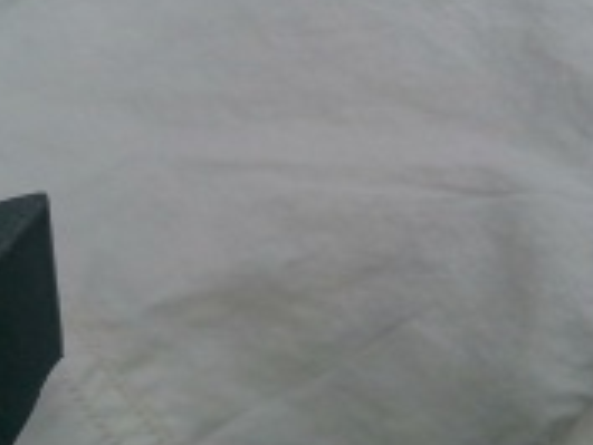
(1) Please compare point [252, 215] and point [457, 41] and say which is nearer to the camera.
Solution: point [252, 215]
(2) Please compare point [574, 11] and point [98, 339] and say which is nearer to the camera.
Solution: point [98, 339]
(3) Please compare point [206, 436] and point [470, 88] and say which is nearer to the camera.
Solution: point [206, 436]
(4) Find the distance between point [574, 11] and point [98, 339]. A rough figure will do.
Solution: 15 centimeters
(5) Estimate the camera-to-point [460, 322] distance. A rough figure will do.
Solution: 16 centimeters
